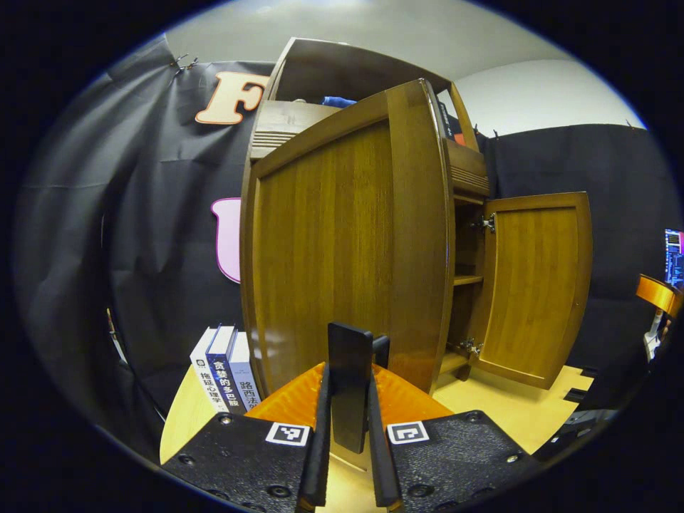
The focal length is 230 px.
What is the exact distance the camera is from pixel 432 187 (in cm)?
10.9

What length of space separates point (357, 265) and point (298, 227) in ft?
0.286

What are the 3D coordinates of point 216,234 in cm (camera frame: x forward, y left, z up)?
(59.6, 36.8, 7.6)

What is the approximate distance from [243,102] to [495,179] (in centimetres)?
132.0

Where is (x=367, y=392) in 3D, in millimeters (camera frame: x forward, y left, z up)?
(96, -13, -78)

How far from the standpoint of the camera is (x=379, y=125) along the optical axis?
139 mm

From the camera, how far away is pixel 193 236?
0.555 meters

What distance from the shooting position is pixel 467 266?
54.5cm

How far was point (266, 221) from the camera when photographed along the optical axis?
268 mm

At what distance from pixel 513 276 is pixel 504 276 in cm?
2.4

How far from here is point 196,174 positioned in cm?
53.2

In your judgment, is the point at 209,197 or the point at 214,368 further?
the point at 209,197

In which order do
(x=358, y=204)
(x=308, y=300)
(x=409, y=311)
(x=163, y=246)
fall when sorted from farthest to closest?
(x=163, y=246), (x=308, y=300), (x=358, y=204), (x=409, y=311)

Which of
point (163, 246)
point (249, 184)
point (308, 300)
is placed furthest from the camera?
point (163, 246)

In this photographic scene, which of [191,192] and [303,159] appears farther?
[191,192]

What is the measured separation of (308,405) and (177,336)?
69.2 centimetres

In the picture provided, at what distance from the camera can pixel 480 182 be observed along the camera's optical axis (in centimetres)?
44.5

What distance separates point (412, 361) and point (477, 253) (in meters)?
0.501

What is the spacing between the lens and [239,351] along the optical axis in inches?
13.62

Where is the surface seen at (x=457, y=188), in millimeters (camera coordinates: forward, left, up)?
(421, -244, 166)

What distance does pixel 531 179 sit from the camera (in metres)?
0.828

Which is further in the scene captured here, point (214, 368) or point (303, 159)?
point (214, 368)

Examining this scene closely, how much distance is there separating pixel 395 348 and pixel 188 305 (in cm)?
65.7
